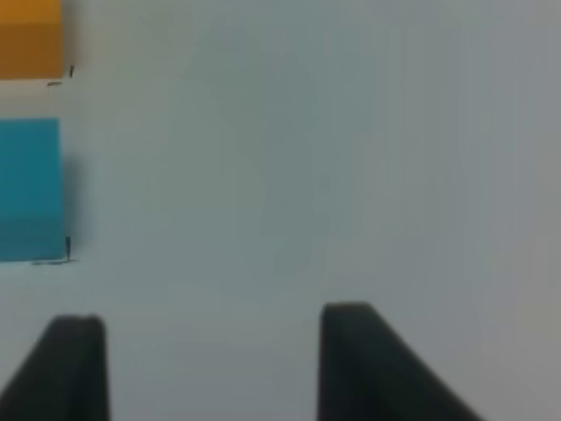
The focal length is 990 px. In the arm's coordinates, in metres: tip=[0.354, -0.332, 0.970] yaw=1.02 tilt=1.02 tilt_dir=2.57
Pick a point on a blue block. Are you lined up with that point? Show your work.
Blue block: at (7, 189)
Going straight down, the gripper lands: below the picture
Gap right in the picture ≈ -0.055 m
Gap up in the picture ≈ 0.141 m
Picture right, in the arm's axes = (cos(yaw), sin(yaw)) = (cos(1.02), sin(1.02)) = (0.523, 0.852)
Picture up, in the arm's axes = (-sin(yaw), cos(yaw)) = (-0.852, 0.523)
Move = gap right · picture right + gap up · picture up = -0.055 · (0.523, 0.852) + 0.141 · (-0.852, 0.523) = (-0.149, 0.027) m
Goal = tip + move = (0.354, -0.332) + (-0.149, 0.027) = (0.205, -0.305) m
Distance to move = √((-0.149)² + 0.027²) = 0.151 m
Lined up (within 0.02 m)? 0.151 ≥ 0.02, so no
